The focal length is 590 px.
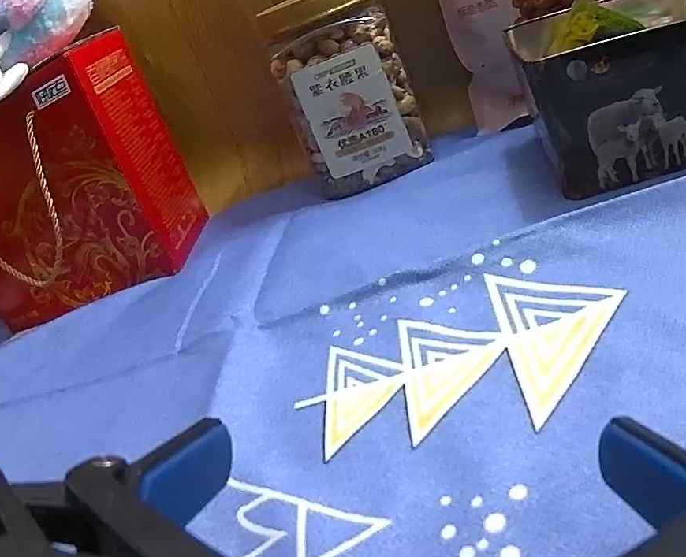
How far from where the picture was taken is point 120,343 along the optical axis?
0.38 metres

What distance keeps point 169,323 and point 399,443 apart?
21.1cm

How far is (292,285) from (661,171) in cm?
22.5

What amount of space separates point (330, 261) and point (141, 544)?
285 millimetres

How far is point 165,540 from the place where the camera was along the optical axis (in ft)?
0.24

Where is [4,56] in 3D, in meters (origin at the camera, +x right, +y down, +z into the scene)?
(-0.254, -0.160, 0.358)

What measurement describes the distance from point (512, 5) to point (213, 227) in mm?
308

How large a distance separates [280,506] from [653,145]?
26.3 centimetres

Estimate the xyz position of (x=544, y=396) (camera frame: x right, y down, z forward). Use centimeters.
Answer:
(7.4, 4.4, 20.6)

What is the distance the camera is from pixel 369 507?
198 mm

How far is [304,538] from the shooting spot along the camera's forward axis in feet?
0.64

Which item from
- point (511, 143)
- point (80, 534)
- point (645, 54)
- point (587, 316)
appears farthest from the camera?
point (511, 143)

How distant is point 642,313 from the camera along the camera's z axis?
216mm

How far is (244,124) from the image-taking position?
530 mm

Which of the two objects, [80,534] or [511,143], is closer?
[80,534]

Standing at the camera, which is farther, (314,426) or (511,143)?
(511,143)

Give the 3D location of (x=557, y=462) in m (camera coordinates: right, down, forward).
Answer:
(0.070, 0.062, 0.180)

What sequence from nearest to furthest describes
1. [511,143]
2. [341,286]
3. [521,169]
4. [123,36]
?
[341,286] → [521,169] → [511,143] → [123,36]

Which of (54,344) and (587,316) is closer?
(587,316)

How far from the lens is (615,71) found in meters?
0.27

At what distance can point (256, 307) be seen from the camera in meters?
0.34

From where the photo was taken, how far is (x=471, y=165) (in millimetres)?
401

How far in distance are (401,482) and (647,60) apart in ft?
0.79
